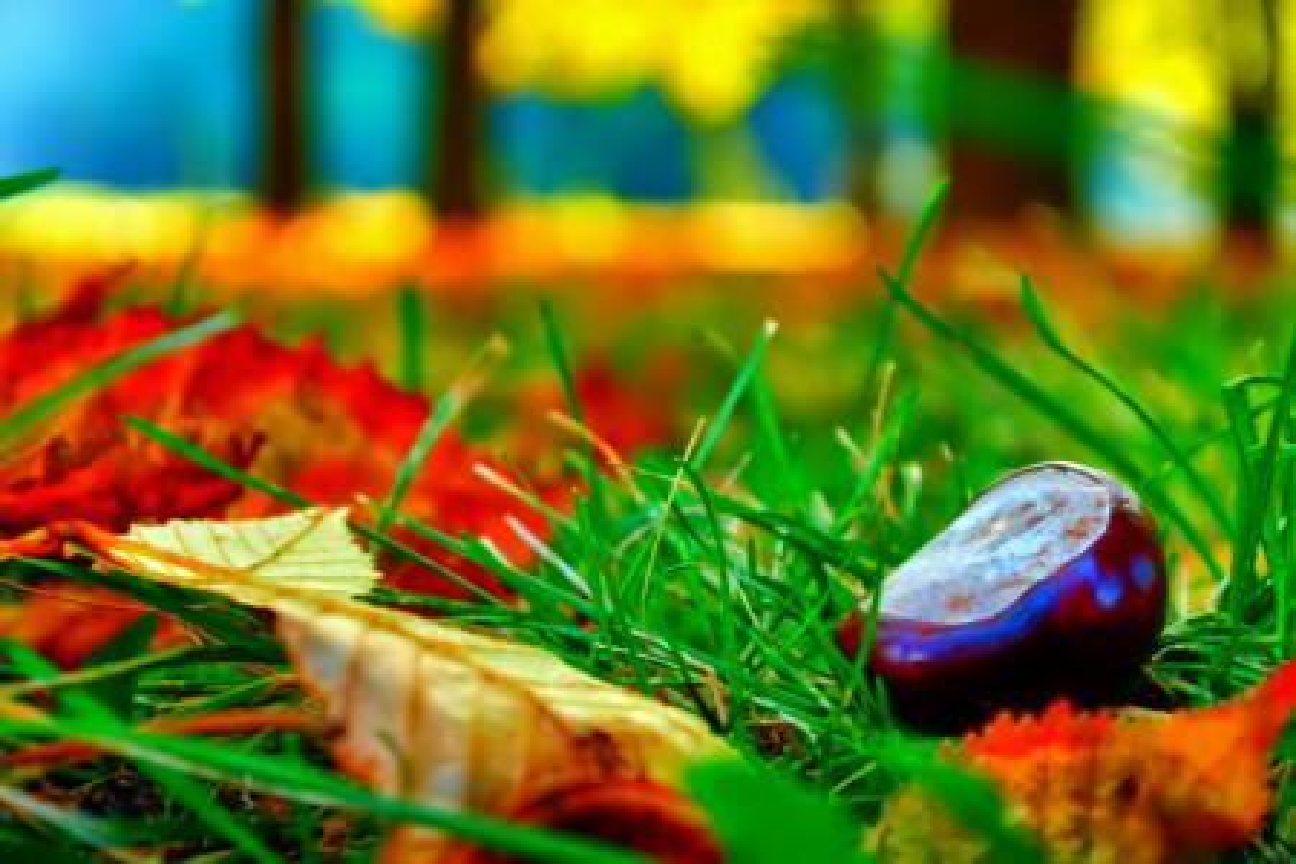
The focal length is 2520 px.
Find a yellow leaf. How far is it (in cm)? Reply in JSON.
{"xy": [249, 557], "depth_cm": 26.1}
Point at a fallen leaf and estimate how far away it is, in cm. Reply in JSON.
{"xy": [416, 672], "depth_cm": 22.6}
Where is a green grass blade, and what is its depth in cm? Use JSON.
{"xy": [1058, 419], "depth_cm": 28.6}
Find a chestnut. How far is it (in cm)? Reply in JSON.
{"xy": [1018, 603], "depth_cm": 25.3}
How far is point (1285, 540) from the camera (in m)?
0.28
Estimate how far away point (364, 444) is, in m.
0.35
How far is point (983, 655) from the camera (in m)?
0.25
